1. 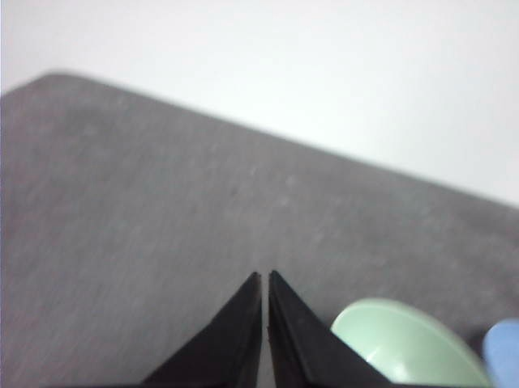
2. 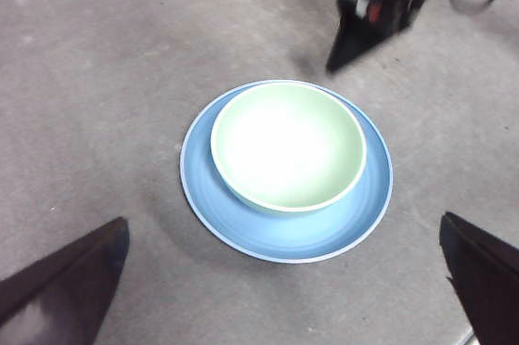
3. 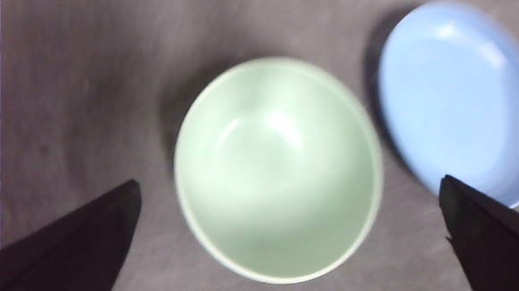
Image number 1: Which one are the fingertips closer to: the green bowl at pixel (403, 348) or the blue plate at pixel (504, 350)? the green bowl
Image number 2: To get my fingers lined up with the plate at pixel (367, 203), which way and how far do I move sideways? right 3.0 inches
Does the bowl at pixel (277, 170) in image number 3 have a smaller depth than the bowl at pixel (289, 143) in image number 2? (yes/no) yes
